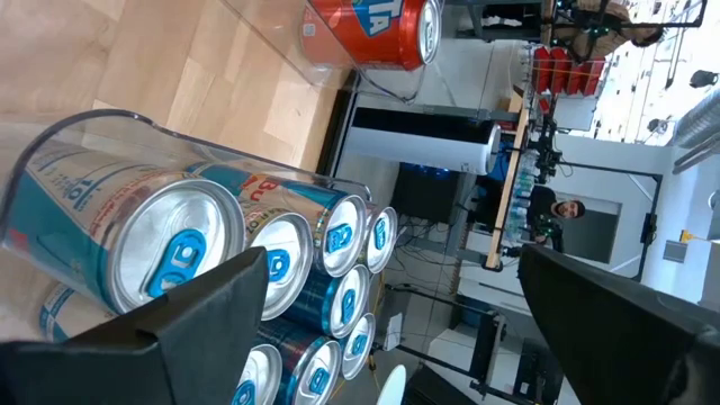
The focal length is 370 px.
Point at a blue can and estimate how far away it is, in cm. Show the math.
Location: (326, 308)
Endpoints: (313, 329), (354, 267)
Size in the image = √((354 − 313)² + (329 − 267)²) = 74 px
Actual size ≈ 4.8 cm
Depth = focal length × actual size ÷ size in the image = 370 × 4.8 ÷ 74 = 24.0 cm
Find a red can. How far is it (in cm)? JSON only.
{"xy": [386, 29], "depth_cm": 30.4}
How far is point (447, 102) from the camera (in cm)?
334.7
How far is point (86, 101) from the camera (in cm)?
21.1
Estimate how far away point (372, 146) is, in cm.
134.2
